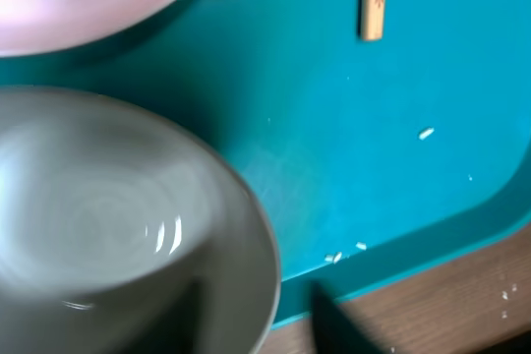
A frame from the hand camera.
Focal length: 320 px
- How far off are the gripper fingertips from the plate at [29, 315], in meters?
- Around 0.099 m, I'd say.
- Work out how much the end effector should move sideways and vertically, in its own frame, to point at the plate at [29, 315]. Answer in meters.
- It's 0.091 m left and 0.034 m down.
